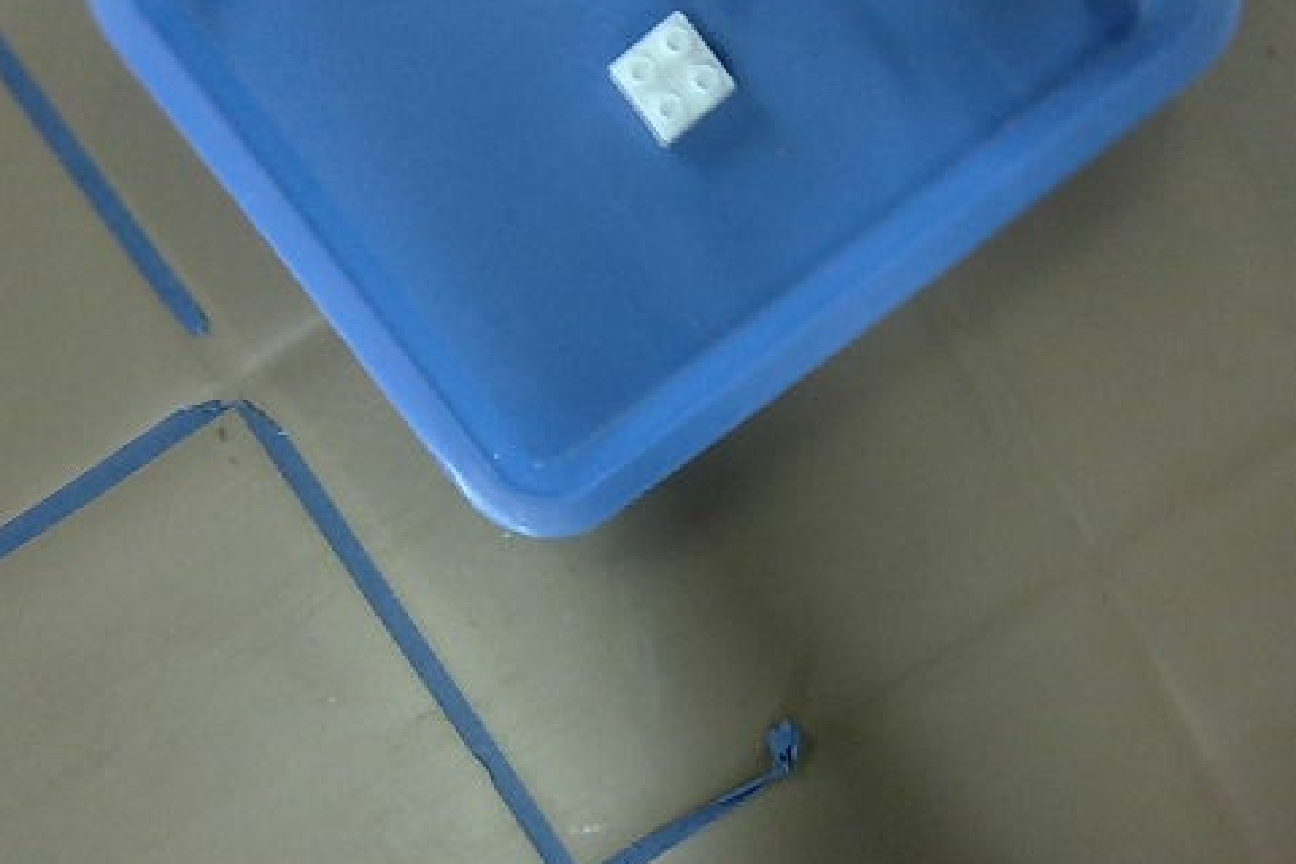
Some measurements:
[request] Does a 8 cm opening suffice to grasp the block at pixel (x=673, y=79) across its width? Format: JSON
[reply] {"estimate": true}
